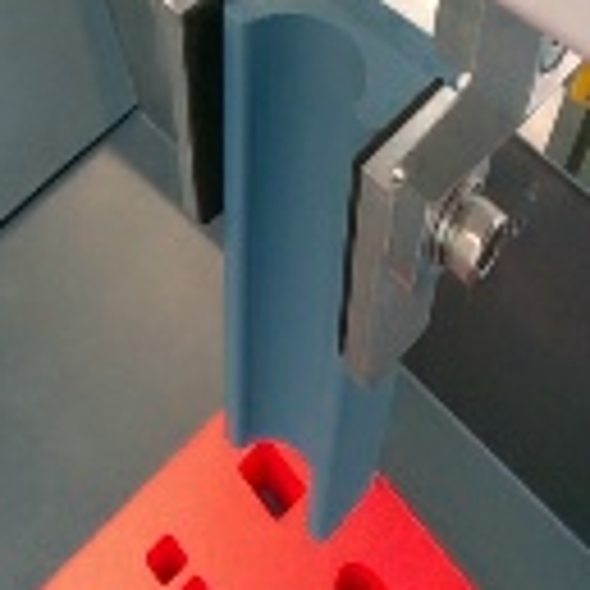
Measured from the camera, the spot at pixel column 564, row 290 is 41 cm away.
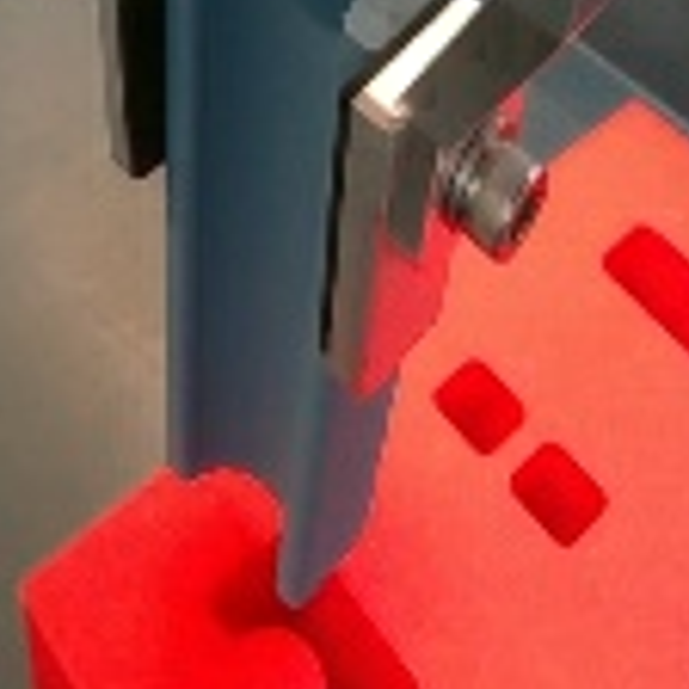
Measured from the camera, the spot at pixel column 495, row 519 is 23 cm away.
